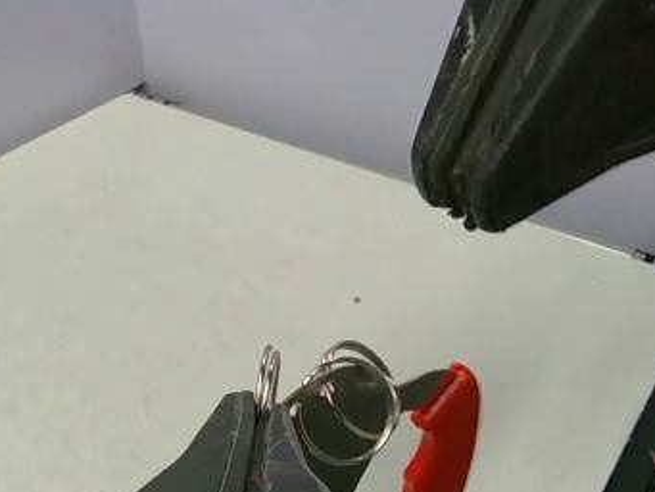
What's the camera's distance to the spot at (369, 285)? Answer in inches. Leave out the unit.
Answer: 26.0
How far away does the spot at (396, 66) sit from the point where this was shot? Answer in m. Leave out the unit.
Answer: 0.807
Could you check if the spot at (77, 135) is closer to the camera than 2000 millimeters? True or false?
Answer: True.
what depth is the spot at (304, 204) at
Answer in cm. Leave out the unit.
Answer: 76.5
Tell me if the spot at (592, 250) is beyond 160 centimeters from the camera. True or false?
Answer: False.
